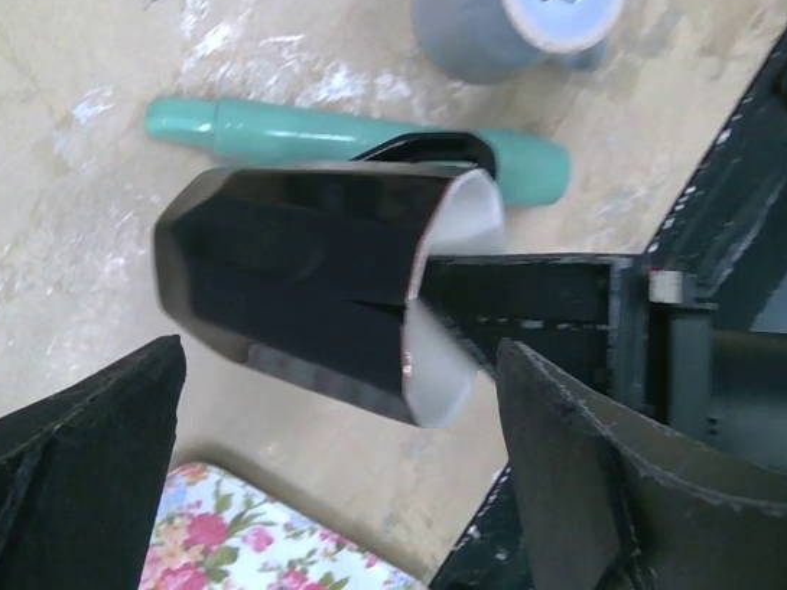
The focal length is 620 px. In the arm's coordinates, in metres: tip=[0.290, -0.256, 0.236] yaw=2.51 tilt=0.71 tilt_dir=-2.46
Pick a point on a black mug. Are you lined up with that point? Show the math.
Black mug: pixel (293, 244)
Going straight down, the gripper lands at: (320, 316)
Offset right in the image ≈ -0.006 m
Offset up in the image ≈ 0.019 m
Image right, in the arm's axes = (cos(yaw), sin(yaw)) = (cos(2.51), sin(2.51)) = (-0.807, 0.590)
Image up, in the arm's axes = (-sin(yaw), cos(yaw)) = (-0.590, -0.807)
Move = offset right × image right + offset up × image up = -0.006 × (-0.807, 0.590) + 0.019 × (-0.590, -0.807) = (-0.006, -0.019) m
Goal = tip + move = (0.290, -0.256) + (-0.006, -0.019) = (0.284, -0.275) m
Distance to move = √((-0.006)² + (-0.019)²) = 0.01992 m
Lined up (within 0.02 m)? 0.01992 < 0.02, so yes
